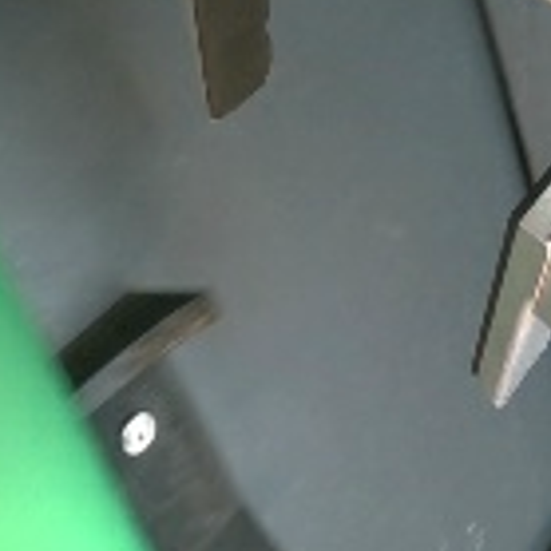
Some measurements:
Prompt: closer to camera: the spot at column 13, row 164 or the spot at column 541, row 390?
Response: The spot at column 13, row 164.

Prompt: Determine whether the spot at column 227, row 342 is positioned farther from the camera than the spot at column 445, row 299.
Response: No.

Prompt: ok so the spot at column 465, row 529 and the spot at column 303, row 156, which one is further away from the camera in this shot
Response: The spot at column 465, row 529.

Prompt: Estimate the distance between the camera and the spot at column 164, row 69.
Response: Approximately 0.241 m.

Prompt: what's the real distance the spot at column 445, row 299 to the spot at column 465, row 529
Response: Approximately 0.092 m.

